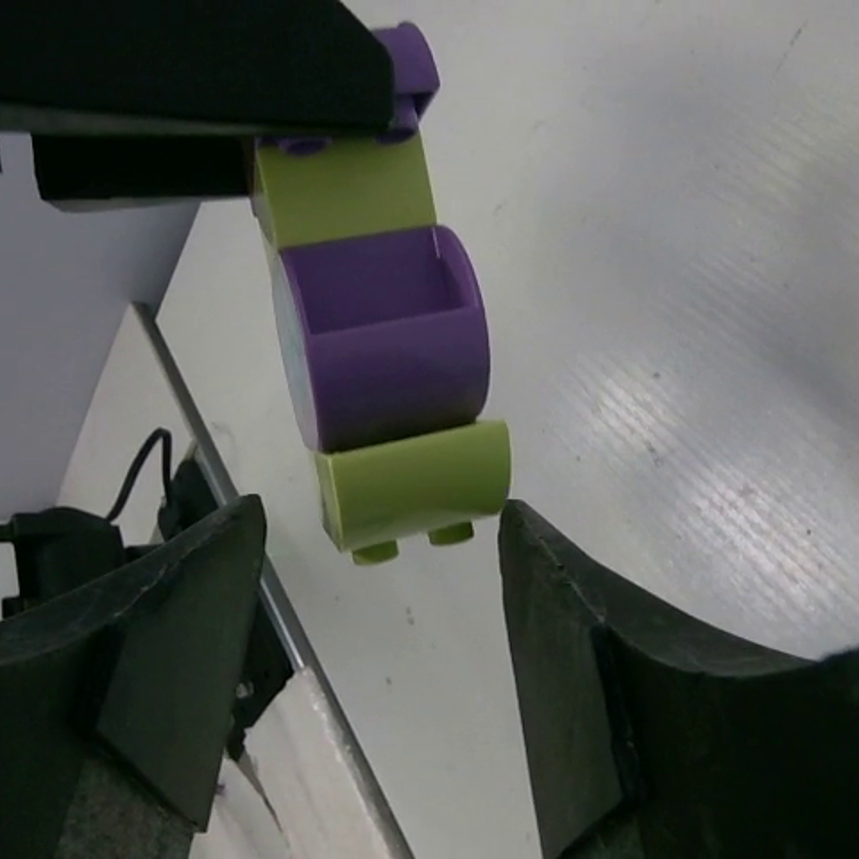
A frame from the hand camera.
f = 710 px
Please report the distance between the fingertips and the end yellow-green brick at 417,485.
2.9 centimeters

